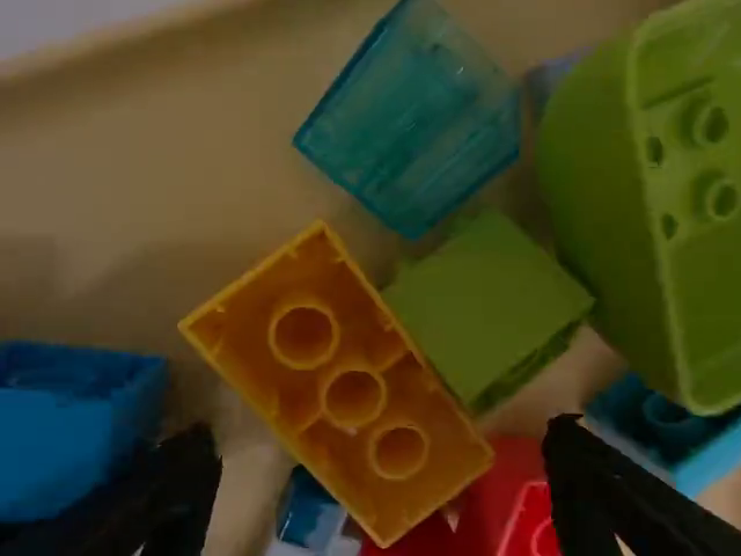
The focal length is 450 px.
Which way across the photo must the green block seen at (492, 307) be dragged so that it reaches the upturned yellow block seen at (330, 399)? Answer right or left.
left
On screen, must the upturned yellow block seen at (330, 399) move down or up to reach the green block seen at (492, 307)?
up
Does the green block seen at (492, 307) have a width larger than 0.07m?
no
